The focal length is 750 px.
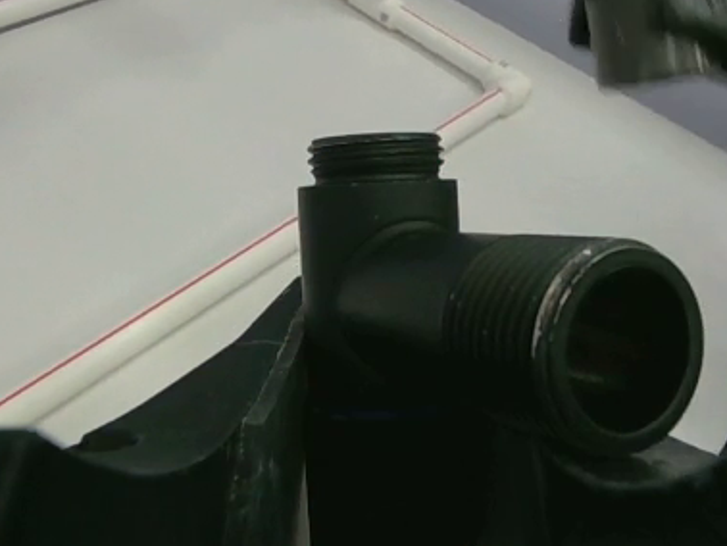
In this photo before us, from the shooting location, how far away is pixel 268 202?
1.998 ft

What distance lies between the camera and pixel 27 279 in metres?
0.53

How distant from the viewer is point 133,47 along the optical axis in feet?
2.36

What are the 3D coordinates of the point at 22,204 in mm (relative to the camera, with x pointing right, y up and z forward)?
(-257, 52, 569)

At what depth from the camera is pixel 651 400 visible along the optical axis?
0.247 ft

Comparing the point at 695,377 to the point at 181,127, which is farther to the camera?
the point at 181,127

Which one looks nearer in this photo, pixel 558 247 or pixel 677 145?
pixel 558 247

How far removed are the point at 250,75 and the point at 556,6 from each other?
0.38 m

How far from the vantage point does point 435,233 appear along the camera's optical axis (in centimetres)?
9.9

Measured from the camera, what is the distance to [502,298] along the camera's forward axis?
7.4cm

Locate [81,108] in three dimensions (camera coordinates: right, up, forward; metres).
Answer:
(-0.245, 0.143, 0.649)

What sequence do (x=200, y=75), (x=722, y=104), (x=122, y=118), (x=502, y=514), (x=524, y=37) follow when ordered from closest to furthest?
1. (x=502, y=514)
2. (x=122, y=118)
3. (x=200, y=75)
4. (x=722, y=104)
5. (x=524, y=37)

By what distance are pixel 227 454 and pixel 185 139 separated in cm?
59.8

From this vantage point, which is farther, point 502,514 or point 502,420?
point 502,514

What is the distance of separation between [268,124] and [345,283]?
0.59m

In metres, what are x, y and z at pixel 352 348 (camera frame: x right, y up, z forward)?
(-0.001, -0.010, 0.103)

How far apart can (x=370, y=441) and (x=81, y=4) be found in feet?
2.52

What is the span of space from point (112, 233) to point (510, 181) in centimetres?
34.0

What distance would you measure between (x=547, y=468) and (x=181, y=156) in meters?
0.59

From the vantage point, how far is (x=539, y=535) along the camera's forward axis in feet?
0.26

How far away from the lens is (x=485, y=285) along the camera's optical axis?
77 millimetres

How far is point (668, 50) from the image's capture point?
0.13m

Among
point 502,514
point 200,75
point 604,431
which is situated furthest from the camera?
point 200,75
